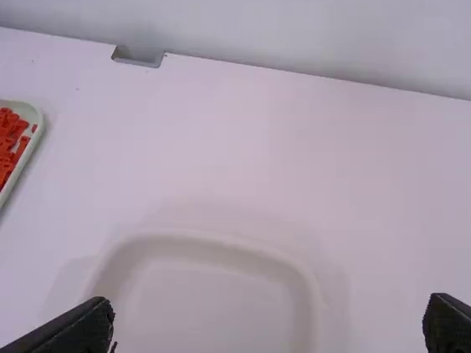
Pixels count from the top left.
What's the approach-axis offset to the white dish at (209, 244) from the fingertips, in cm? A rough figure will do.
18cm.
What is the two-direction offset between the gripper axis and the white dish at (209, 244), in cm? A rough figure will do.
It's 5cm to the left and 10cm down.
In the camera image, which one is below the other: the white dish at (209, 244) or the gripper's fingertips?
The gripper's fingertips appear below the white dish at (209, 244) in the camera image.
